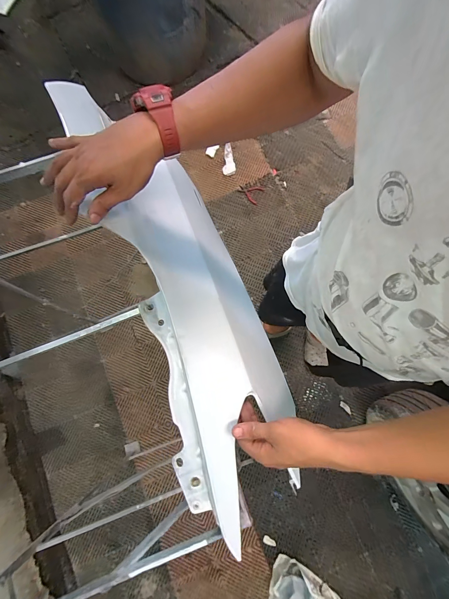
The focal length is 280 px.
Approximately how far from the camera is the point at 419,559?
1.163m

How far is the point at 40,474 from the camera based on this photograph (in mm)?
1444

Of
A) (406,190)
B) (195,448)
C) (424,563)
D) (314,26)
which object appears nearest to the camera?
(406,190)

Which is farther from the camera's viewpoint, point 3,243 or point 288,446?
point 3,243

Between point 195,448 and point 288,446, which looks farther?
point 195,448

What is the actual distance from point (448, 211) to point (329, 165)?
1.564 metres

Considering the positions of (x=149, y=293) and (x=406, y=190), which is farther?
(x=149, y=293)

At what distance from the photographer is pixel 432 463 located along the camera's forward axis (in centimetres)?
30.5

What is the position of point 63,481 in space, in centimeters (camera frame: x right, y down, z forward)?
(-71.7, 81.4, 126.2)

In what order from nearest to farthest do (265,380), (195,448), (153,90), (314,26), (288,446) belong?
(314,26), (153,90), (288,446), (195,448), (265,380)

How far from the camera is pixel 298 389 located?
135.3cm

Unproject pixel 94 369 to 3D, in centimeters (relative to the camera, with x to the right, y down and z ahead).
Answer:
(-63.7, 34.5, 138.9)

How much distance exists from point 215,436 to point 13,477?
1.513 m

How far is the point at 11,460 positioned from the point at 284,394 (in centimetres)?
152.4

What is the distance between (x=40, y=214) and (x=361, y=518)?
2212 mm

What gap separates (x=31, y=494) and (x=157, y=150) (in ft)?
5.742

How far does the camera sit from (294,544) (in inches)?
47.62

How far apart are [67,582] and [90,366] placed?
1059 mm

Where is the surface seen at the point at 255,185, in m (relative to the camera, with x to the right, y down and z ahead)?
(0.170, -0.631, 1.563)

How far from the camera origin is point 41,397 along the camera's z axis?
4.442ft

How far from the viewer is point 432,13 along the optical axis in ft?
0.583

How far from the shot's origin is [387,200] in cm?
24.8

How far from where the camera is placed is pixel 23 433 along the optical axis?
1.479 m
